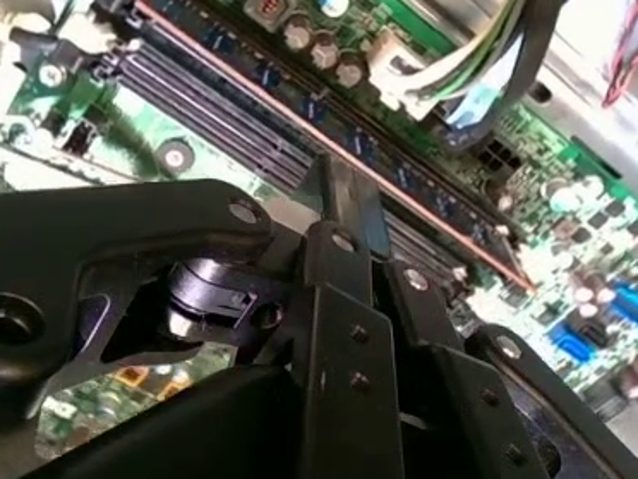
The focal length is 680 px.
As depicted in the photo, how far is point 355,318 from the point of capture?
95 mm

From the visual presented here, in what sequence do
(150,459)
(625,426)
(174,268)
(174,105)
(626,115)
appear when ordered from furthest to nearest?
(625,426) → (626,115) → (174,105) → (174,268) → (150,459)

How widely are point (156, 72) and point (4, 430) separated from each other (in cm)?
14.5

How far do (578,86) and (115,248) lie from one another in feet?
0.59

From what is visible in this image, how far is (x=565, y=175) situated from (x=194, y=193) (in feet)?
0.50

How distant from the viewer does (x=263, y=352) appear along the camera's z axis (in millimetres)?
105

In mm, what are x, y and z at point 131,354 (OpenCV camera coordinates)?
(-28, 17, 101)

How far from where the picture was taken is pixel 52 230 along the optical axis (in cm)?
8.4

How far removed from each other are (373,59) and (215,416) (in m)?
0.14

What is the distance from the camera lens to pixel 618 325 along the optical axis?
25.7 cm

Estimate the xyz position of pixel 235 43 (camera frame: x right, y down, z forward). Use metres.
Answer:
(-0.022, -0.052, 0.177)

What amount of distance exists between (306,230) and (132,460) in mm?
68

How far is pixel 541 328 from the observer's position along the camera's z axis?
256 mm

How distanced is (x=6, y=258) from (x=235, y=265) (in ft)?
0.12

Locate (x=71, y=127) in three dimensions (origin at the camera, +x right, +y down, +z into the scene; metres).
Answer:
(-0.077, -0.035, 0.209)

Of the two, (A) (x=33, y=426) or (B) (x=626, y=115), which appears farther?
(B) (x=626, y=115)

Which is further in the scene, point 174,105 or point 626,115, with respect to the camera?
point 626,115

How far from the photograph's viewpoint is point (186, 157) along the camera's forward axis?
0.709 feet

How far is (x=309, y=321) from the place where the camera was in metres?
0.09

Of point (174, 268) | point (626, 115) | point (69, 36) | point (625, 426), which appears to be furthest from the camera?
point (625, 426)

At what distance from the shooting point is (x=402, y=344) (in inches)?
4.22

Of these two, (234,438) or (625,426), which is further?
(625,426)

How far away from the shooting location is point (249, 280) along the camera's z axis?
106mm
